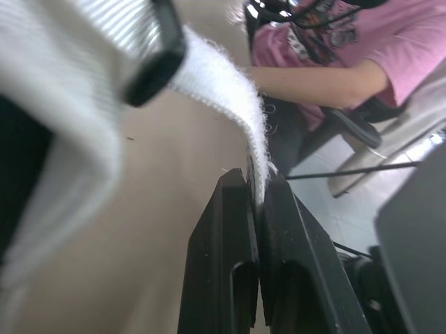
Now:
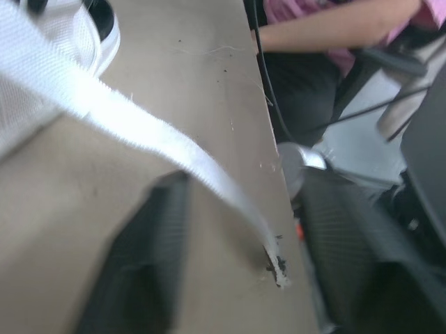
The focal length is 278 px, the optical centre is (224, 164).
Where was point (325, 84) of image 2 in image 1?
[292, 133]
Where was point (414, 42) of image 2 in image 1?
[371, 116]
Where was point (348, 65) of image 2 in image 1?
[316, 121]
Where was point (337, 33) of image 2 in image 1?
[314, 90]
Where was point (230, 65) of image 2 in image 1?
hidden
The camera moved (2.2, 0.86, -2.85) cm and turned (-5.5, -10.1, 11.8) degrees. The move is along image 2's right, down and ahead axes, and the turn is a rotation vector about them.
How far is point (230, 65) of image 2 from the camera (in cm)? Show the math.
Same point in image 1: hidden, so can't triangulate
Depth ~ 22.5 cm
